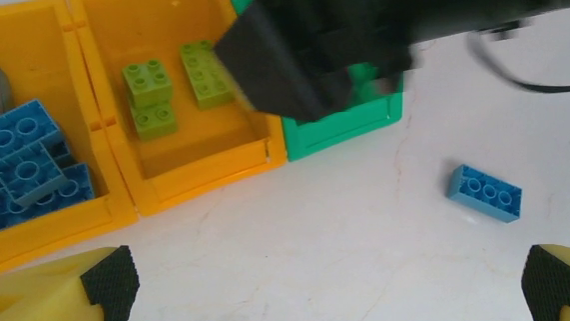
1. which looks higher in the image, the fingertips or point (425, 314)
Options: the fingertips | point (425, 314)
the fingertips
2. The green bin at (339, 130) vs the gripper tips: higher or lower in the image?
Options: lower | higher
higher
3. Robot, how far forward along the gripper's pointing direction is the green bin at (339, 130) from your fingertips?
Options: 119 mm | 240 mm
240 mm
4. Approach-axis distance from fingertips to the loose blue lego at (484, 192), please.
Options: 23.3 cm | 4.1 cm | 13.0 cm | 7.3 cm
23.3 cm
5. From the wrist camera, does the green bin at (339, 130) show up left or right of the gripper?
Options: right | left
right
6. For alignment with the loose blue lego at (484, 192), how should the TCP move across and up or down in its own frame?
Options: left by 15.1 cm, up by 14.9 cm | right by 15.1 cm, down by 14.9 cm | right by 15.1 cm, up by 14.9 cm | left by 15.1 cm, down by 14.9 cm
right by 15.1 cm, down by 14.9 cm
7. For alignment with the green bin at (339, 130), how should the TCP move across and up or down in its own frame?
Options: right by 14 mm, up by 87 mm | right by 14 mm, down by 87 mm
right by 14 mm, down by 87 mm
